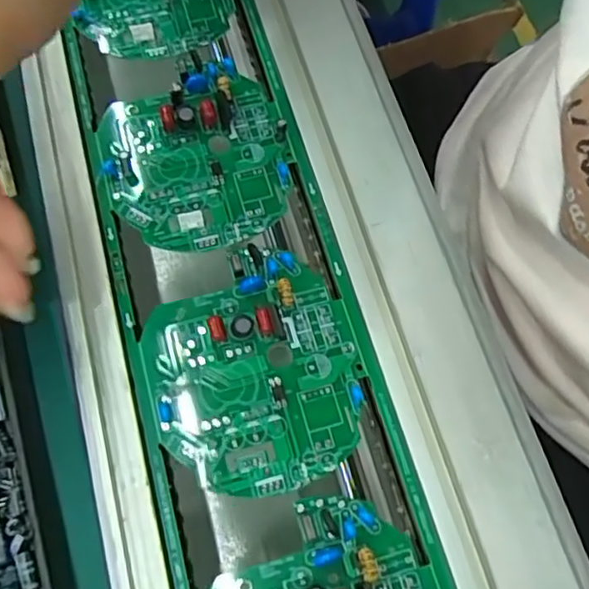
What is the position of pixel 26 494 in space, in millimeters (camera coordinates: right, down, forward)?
(-83, 62, 193)

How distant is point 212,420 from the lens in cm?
24.0

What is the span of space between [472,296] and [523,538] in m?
0.09

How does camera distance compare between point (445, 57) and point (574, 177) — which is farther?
point (445, 57)

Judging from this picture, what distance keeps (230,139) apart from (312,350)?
4.23 inches

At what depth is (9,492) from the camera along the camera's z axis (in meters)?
0.19

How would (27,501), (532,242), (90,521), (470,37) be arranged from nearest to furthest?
(27,501) → (90,521) → (532,242) → (470,37)

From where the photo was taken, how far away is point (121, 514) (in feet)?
0.72

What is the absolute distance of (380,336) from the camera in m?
0.25

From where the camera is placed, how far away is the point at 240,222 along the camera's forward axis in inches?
10.64

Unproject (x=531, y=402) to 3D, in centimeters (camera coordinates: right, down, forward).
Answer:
(13.8, 6.3, 36.4)

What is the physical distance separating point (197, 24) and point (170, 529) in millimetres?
235

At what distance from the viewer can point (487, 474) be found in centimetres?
22.6

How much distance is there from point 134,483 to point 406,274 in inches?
5.21

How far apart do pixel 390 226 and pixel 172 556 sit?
0.15 meters

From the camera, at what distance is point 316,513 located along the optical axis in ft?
0.76

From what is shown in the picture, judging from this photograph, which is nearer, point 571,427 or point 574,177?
point 574,177

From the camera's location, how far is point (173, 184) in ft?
0.90

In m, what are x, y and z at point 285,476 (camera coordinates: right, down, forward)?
(-0.004, 0.069, 0.234)

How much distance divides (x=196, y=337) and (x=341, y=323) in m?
0.06

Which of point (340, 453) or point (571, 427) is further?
point (571, 427)

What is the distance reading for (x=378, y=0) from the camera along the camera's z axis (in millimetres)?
1338

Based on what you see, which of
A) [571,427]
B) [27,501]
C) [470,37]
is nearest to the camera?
[27,501]
